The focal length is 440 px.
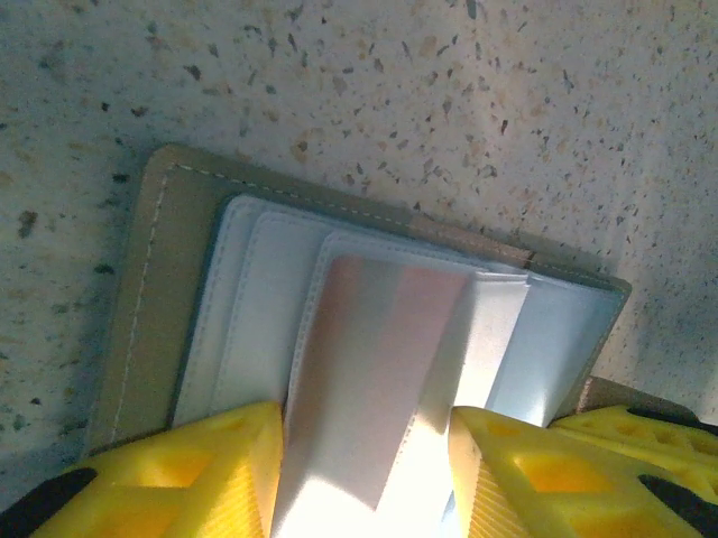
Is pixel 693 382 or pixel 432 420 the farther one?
pixel 693 382

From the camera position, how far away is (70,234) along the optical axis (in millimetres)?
70

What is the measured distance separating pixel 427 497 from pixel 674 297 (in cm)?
14.9

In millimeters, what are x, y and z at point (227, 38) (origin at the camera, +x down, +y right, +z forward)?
(-39, -23, 74)

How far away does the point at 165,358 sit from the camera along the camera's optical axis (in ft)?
0.272

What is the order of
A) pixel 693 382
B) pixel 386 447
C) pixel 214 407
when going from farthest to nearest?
1. pixel 693 382
2. pixel 386 447
3. pixel 214 407

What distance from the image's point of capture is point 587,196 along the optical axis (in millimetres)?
140

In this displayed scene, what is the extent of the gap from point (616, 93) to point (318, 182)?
0.339 ft

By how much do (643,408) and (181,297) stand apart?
18.0 cm

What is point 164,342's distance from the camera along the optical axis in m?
0.082

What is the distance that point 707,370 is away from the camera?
0.246 metres

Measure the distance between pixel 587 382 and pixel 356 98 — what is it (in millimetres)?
141

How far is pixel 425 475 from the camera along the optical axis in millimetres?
130

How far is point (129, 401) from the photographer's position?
3.19 inches

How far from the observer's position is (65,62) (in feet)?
0.209

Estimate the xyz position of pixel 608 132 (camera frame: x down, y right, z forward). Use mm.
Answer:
(-43, 79, 136)

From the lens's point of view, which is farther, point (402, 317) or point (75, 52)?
point (402, 317)

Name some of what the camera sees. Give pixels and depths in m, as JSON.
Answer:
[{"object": "pale sleeve", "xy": [337, 448], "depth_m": 0.108}, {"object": "holder", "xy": [157, 291], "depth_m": 0.079}, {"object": "pinkish card", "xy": [381, 348], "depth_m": 0.108}]
